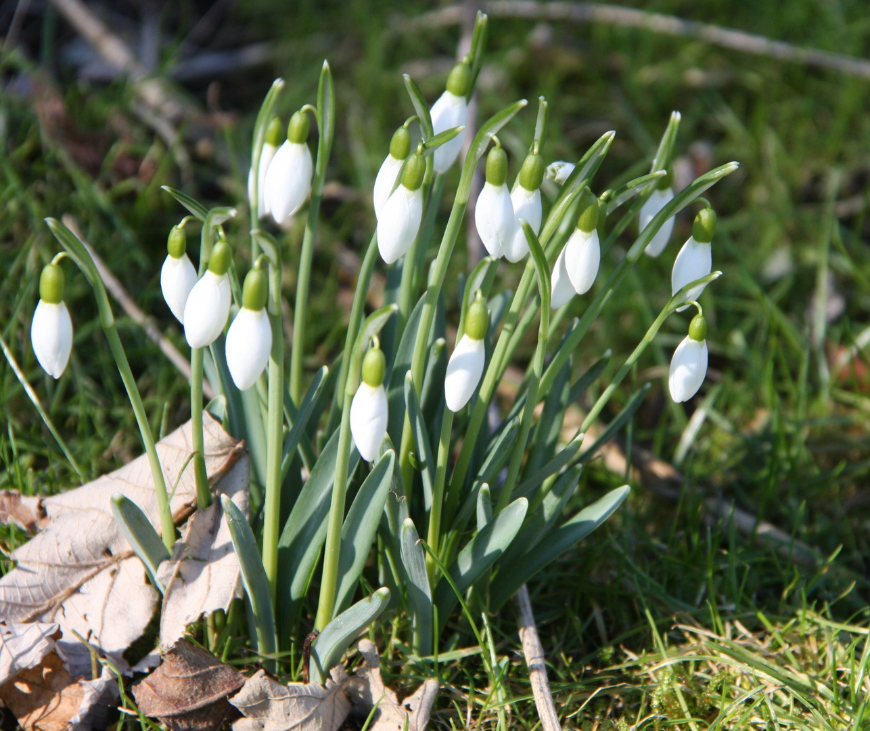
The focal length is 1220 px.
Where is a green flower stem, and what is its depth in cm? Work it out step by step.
Position in the image: (273, 438)
Edge pixels: (273, 602), (279, 252)
Apparent size = sqrt((279 - 273)^2 + (602 - 252)^2) = 350 px
True size: about 8.2 cm
Distance from the camera = focal length * true size / apparent size = 1220 * 8.2 / 350 = 28.6 cm
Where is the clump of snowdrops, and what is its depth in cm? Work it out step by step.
Position in the image: (403, 369)
Edge pixels: (157, 562), (674, 113)
Apparent size = sqrt((674 - 157)^2 + (562 - 113)^2) = 685 px
True size: about 16.8 cm
Distance from the camera = focal length * true size / apparent size = 1220 * 16.8 / 685 = 29.9 cm
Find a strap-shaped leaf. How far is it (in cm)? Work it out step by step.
Position in the image: (253, 579)
Edge pixels: (227, 495), (274, 671)
Apparent size = sqrt((274 - 227)^2 + (671 - 495)^2) = 182 px
True size: about 4.4 cm
Distance from the camera = focal length * true size / apparent size = 1220 * 4.4 / 182 = 29.5 cm
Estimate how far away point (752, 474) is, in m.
0.418
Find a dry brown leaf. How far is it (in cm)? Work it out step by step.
Position in the image: (203, 562)
Edge pixels: (170, 646), (246, 456)
Apparent size = sqrt((246 - 170)^2 + (646 - 456)^2) = 205 px
True size: about 5.2 cm
Distance from the camera = focal length * true size / apparent size = 1220 * 5.2 / 205 = 30.9 cm
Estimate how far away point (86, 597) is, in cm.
31.7
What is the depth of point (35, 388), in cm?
40.8
